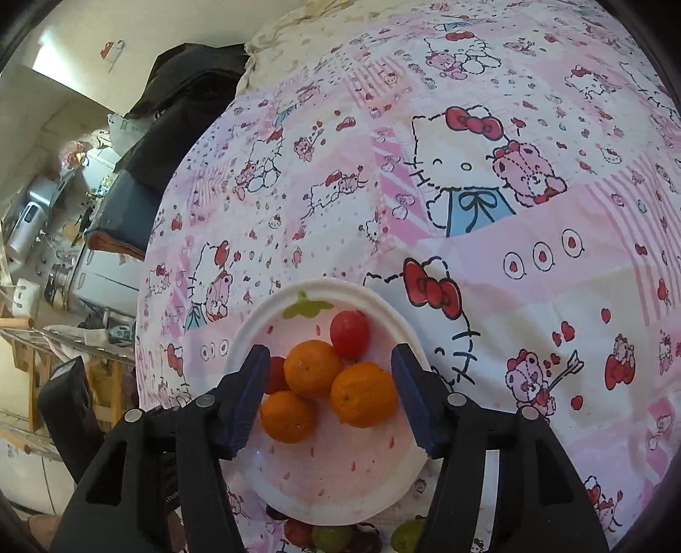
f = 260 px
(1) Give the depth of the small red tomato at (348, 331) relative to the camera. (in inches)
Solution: 7.0 inches.
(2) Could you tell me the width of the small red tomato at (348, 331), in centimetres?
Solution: 2.8 centimetres.
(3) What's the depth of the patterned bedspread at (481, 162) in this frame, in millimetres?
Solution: 158 millimetres.
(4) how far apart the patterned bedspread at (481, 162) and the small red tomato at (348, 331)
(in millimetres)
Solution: 160 millimetres.
